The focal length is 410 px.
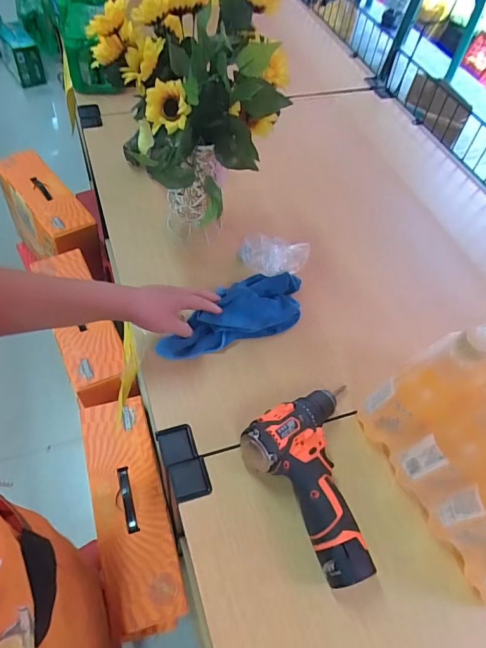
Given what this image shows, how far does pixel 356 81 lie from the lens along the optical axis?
3.955ft

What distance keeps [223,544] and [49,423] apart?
1036 mm

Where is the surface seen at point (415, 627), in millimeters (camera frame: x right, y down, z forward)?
(189, 335, 457)

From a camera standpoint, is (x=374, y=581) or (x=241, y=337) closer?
(x=374, y=581)

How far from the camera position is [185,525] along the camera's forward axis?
0.48 meters

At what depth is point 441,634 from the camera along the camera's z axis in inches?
17.93

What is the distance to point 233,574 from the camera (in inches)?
17.86

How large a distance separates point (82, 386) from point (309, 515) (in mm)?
571

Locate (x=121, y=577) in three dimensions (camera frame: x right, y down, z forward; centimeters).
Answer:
(-20.8, 43.4, 67.4)

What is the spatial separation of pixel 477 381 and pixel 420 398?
6.3cm

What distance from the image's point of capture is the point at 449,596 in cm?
47.8

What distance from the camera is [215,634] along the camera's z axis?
0.42m

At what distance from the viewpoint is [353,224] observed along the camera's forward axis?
0.90m

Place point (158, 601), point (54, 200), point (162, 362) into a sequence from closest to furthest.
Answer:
point (162, 362) < point (158, 601) < point (54, 200)

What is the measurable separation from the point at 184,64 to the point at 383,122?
75.3 centimetres

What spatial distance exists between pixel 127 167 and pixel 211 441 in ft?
1.96

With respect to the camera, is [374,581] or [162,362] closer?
[374,581]

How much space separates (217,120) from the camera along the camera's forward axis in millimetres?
512

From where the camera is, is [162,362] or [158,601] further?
[158,601]

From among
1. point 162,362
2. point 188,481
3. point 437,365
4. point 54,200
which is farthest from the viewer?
point 54,200

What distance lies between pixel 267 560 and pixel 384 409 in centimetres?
22.5

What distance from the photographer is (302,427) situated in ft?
1.66

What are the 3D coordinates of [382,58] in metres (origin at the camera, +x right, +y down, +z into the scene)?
(0.418, -0.804, 1.308)
